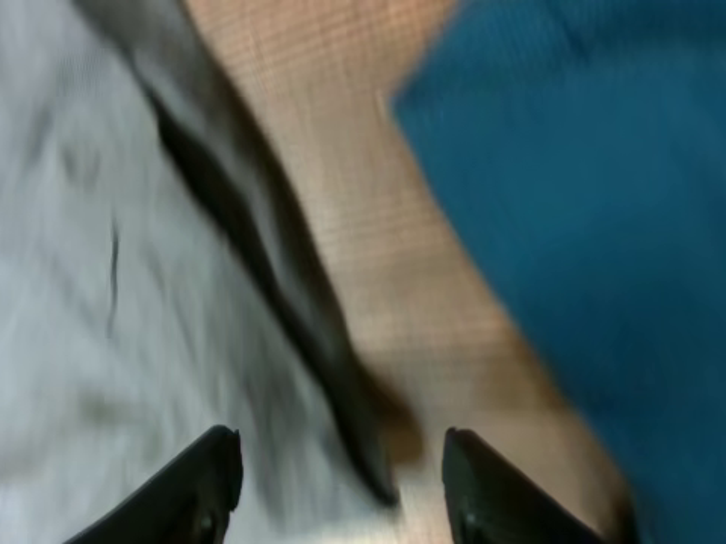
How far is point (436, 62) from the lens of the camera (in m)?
0.085

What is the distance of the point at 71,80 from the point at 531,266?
0.115m

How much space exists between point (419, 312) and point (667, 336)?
4.4 cm

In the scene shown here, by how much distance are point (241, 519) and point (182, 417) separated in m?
0.032

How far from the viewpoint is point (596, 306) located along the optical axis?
0.085 m

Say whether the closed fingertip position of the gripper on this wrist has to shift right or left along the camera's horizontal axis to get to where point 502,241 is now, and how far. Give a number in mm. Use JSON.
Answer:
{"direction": "right", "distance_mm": 29}

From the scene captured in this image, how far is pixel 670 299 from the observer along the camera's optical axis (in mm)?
80

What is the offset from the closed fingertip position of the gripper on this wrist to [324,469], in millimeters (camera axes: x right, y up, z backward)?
(-5, -14, -24)

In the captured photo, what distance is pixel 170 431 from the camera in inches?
5.21

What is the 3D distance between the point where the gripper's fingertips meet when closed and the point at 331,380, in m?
0.022

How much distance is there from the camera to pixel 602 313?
8.5 centimetres

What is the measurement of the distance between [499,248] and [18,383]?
154mm

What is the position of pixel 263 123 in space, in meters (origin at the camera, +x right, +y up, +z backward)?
(-0.021, 0.032, -0.104)

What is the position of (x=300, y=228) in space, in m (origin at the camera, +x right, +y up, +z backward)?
(-0.014, 0.009, -0.107)

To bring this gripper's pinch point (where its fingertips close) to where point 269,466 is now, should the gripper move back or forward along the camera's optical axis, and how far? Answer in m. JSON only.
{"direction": "forward", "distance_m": 0.028}

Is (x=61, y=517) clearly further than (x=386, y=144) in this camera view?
Yes

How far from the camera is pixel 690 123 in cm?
7.4

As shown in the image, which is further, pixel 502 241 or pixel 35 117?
pixel 35 117

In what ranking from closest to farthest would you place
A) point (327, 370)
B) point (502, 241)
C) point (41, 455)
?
point (502, 241) → point (327, 370) → point (41, 455)

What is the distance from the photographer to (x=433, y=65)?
3.36 inches

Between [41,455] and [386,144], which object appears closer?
[386,144]

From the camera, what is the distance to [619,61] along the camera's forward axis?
75 millimetres

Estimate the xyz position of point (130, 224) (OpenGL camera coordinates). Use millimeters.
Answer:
(-58, 12, -120)

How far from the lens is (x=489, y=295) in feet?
0.321

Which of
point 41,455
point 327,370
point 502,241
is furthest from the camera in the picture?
point 41,455

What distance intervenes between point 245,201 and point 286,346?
0.035m

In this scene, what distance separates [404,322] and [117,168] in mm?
80
